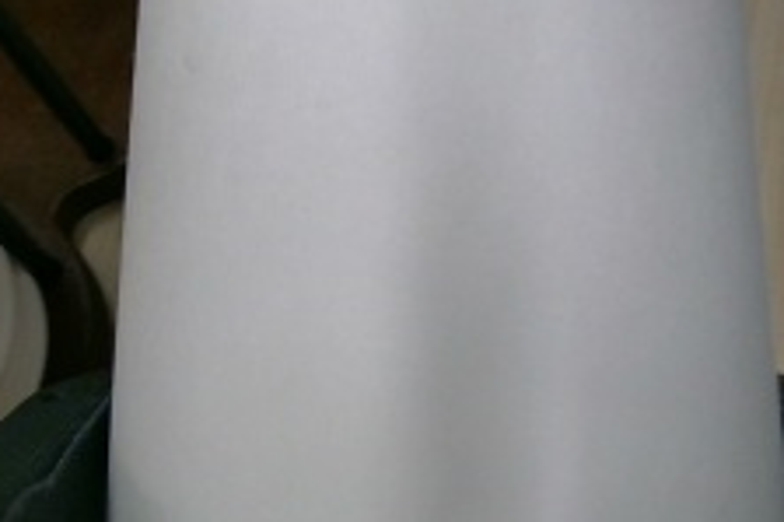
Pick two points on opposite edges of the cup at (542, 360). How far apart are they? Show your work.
Physical span ≈ 6.0 cm
Opposite edges: (117, 360), (771, 360)
Span in pixels = 771 − 117 = 654 px
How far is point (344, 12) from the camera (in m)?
0.057
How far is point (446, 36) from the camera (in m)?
0.057
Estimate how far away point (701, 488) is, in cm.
6.2
